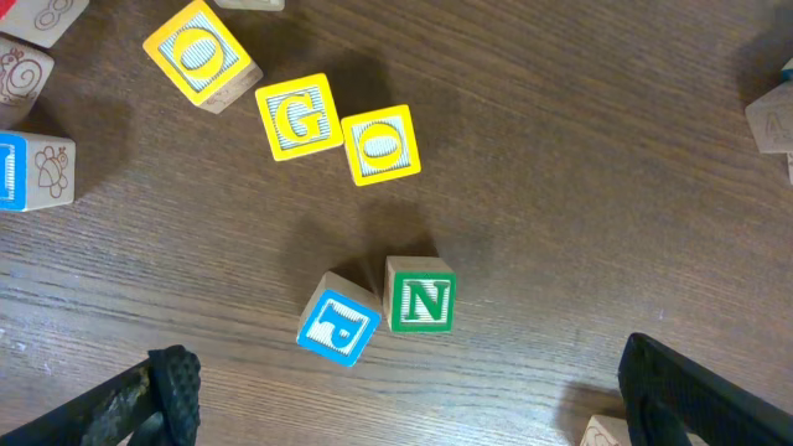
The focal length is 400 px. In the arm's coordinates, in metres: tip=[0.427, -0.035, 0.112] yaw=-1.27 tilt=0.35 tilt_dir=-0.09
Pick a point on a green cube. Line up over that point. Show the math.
Green cube: pixel (419, 296)
Spot straight below the gripper: (363, 257)
Gap right in the picture ≈ 0.024 m
Gap up in the picture ≈ -0.013 m
Picture right, in the arm's axes = (cos(yaw), sin(yaw)) = (cos(-1.27), sin(-1.27)) = (0.296, -0.955)
Picture up, in the arm's axes = (-sin(yaw), cos(yaw)) = (0.955, 0.296)
Move = gap right * picture right + gap up * picture up = 0.024 * (0.296, -0.955) + (-0.013) * (0.955, 0.296) = (-0.005, -0.027) m
Target = tip + move = (0.427, -0.035) + (-0.005, -0.027) = (0.422, -0.062) m
Distance to move = sqrt((-0.005)^2 + (-0.027)^2) = 0.027 m
Lined up already (within 0.02 m)? 0.027 >= 0.02, so no
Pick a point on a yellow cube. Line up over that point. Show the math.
Yellow cube: pixel (381, 146)
Spot straight below the gripper: (363, 257)
Gap right in the picture ≈ 0.006 m
Gap up in the picture ≈ 0.056 m
Picture right, in the arm's axes = (cos(yaw), sin(yaw)) = (cos(-1.27), sin(-1.27)) = (0.296, -0.955)
Picture up, in the arm's axes = (-sin(yaw), cos(yaw)) = (0.955, 0.296)
Move = gap right * picture right + gap up * picture up = 0.006 * (0.296, -0.955) + 0.056 * (0.955, 0.296) = (0.055, 0.011) m
Target = tip + move = (0.427, -0.035) + (0.055, 0.011) = (0.482, -0.024) m
Distance to move = sqrt(0.055^2 + 0.011^2) = 0.056 m
Lined up already (within 0.02 m)? 0.056 >= 0.02, so no
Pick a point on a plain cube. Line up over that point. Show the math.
Plain cube: pixel (37, 155)
Spot straight below the gripper: (363, 257)
Gap right in the picture ≈ -0.134 m
Gap up in the picture ≈ 0.051 m
Picture right, in the arm's axes = (cos(yaw), sin(yaw)) = (cos(-1.27), sin(-1.27)) = (0.296, -0.955)
Picture up, in the arm's axes = (-sin(yaw), cos(yaw)) = (0.955, 0.296)
Move = gap right * picture right + gap up * picture up = -0.134 * (0.296, -0.955) + 0.051 * (0.955, 0.296) = (0.009, 0.143) m
Target = tip + move = (0.427, -0.035) + (0.009, 0.143) = (0.436, 0.108) m
Distance to move = sqrt(0.009^2 + 0.143^2) = 0.143 m
Lined up already (within 0.02 m)? 0.143 >= 0.02, so no
